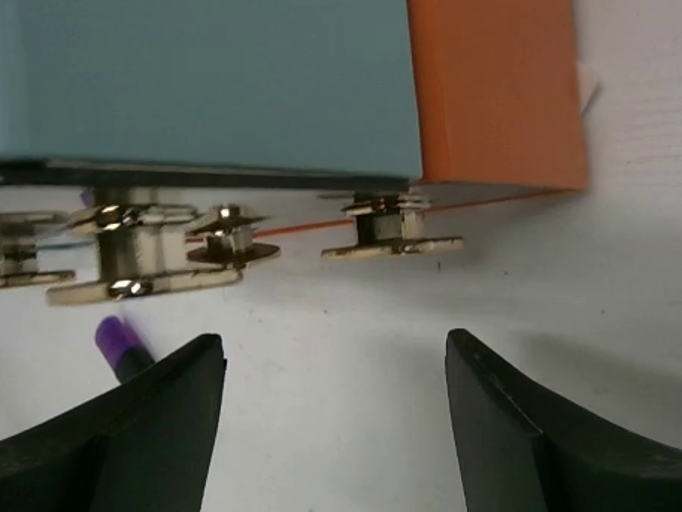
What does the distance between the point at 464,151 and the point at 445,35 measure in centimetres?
2.2

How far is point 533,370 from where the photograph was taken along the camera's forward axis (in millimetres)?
176

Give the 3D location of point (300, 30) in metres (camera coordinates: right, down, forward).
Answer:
(-0.006, -0.033, 0.086)

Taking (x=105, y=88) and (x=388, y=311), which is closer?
(x=105, y=88)

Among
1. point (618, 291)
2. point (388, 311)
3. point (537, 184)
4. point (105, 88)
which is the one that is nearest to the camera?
point (105, 88)

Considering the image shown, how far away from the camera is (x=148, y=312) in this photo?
1.157 ft

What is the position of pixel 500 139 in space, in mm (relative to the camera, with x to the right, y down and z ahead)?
(33, -24, 122)

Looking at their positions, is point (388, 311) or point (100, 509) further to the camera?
point (388, 311)

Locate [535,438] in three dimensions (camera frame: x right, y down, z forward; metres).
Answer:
(0.026, 0.025, 0.079)

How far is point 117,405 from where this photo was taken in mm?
96

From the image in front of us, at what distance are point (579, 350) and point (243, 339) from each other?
0.17m

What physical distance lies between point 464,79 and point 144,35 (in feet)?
0.21

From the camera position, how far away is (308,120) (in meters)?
0.09

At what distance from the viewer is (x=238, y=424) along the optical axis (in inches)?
11.46

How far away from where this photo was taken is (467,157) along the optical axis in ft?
0.37

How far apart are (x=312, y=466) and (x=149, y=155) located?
0.21m

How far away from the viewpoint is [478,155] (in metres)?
0.12

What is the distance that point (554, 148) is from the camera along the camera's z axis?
14.1 cm

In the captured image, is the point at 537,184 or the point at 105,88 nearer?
the point at 105,88

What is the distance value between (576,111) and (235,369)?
20.2 cm

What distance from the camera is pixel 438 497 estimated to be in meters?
0.20

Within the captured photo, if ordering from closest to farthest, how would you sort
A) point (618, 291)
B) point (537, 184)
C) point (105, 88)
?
1. point (105, 88)
2. point (537, 184)
3. point (618, 291)

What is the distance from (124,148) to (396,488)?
0.19 metres
